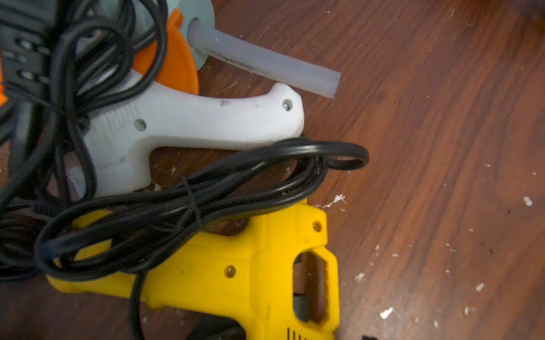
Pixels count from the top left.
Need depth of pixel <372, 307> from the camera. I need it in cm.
approx. 10.9 centimetres
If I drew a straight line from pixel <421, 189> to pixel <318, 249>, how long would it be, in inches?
approx. 2.9 inches
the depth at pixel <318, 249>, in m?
approx. 0.097 metres
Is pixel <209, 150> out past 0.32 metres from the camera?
no
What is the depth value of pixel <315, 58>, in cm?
approx. 15.5 centimetres
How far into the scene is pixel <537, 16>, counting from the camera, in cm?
approx. 16.9 centimetres
